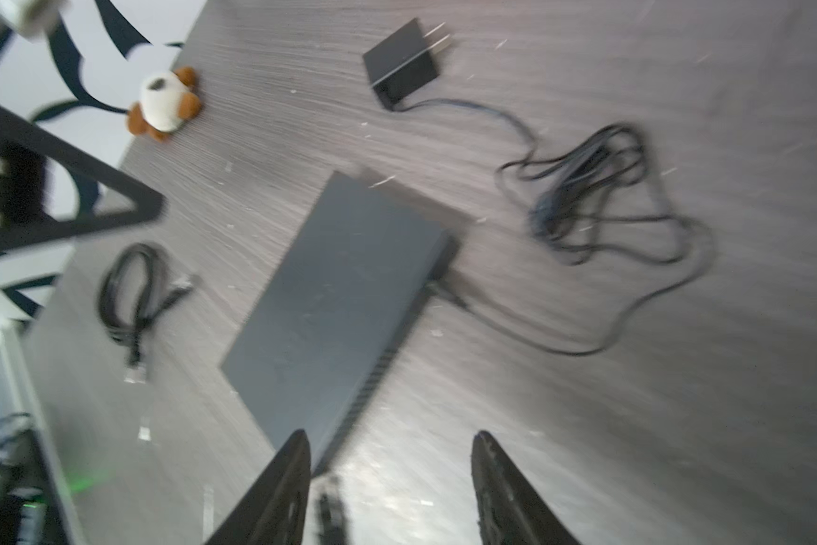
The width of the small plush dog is 67 millimetres.
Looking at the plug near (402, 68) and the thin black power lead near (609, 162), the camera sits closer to the thin black power lead.
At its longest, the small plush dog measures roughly 105 millimetres.
